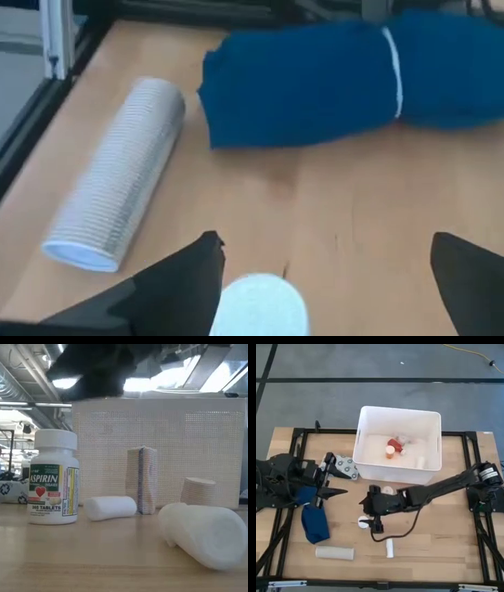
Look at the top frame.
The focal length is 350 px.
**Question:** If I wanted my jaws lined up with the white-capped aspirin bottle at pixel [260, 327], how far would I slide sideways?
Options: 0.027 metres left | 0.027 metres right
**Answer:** 0.027 metres left

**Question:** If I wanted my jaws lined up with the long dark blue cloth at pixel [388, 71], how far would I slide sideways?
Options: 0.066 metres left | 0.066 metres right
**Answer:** 0.066 metres right

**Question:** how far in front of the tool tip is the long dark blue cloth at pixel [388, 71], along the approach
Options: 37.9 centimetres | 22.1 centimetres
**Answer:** 22.1 centimetres

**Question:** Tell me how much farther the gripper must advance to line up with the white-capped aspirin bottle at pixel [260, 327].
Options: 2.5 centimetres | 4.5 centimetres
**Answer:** 2.5 centimetres

